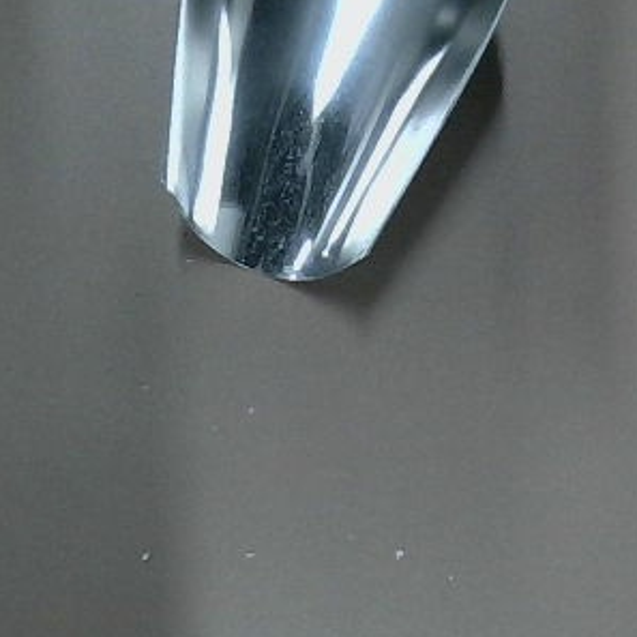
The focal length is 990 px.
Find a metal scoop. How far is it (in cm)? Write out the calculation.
Position in the image: (279, 166)
Edge pixels: (175, 93), (446, 114)
Apparent size = sqrt((446 - 175)**2 + (114 - 93)**2) = 272 px
Real size ~ 8.6 cm
Distance = focal length * real size / apparent size = 990 * 8.6 / 272 = 31.3 cm
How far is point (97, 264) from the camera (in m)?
0.331
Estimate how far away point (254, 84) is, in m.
0.308
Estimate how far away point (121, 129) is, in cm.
33.0
